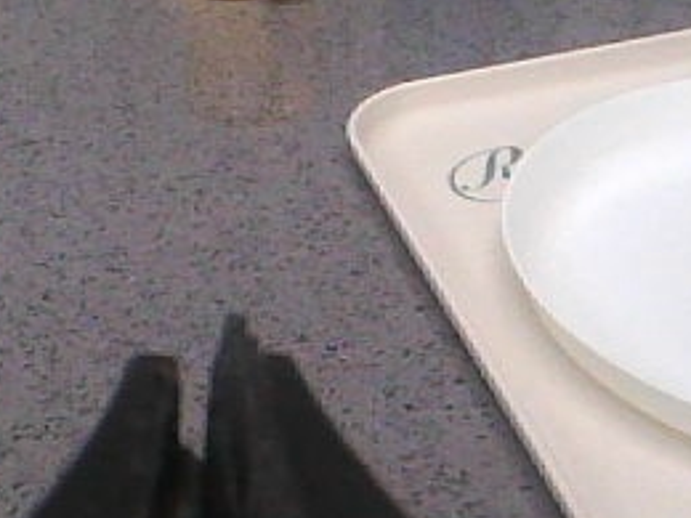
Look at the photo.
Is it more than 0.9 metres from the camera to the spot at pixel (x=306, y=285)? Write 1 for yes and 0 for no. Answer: 0
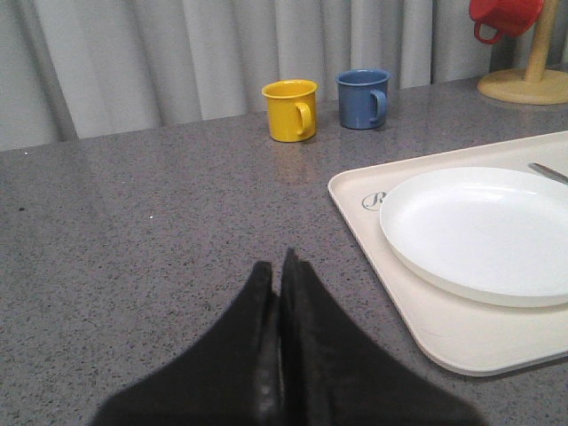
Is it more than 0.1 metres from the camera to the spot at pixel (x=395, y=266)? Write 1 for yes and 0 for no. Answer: 1
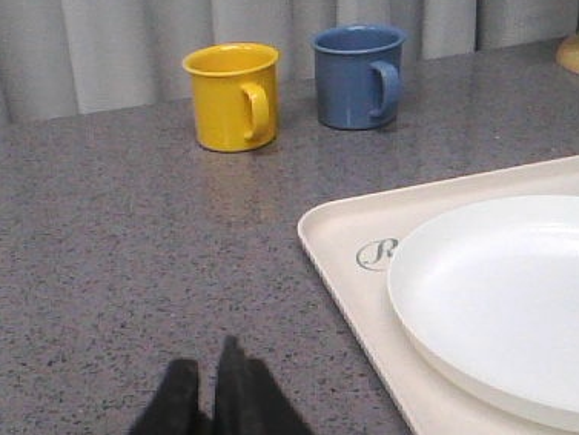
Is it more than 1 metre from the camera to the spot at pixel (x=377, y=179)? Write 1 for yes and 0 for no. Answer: 0
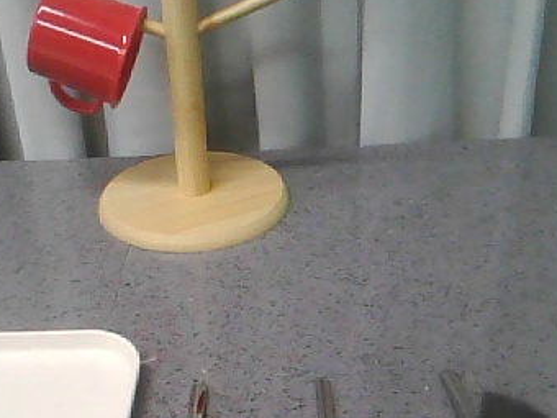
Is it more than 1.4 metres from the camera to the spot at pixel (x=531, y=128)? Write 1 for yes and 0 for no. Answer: 0
